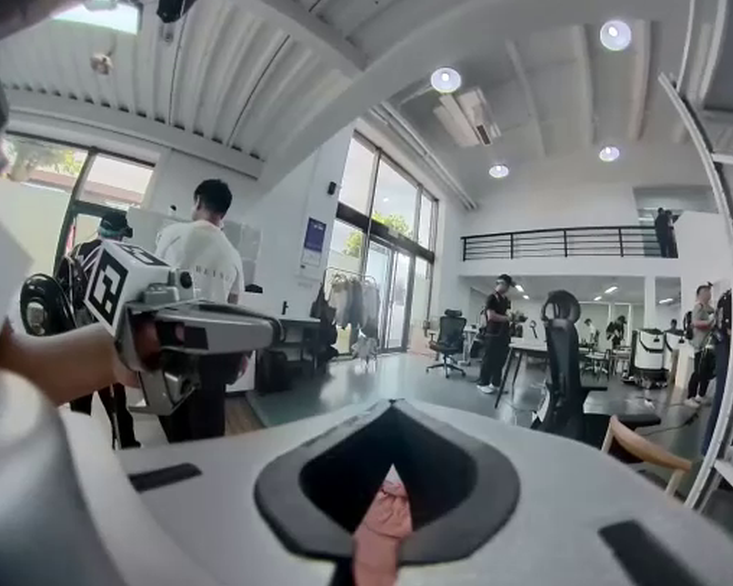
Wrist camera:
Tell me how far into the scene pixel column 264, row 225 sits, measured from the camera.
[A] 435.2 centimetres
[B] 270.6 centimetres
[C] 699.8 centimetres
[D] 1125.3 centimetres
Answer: [B]
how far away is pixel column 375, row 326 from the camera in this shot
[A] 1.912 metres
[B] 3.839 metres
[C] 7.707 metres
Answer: [B]
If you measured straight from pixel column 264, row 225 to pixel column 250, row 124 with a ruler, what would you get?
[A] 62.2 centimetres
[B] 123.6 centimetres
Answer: [B]
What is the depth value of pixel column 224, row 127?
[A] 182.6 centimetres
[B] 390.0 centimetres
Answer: [A]
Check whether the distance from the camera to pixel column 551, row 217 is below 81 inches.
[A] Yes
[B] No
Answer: [B]
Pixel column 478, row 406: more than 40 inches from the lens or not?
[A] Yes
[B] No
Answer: [A]
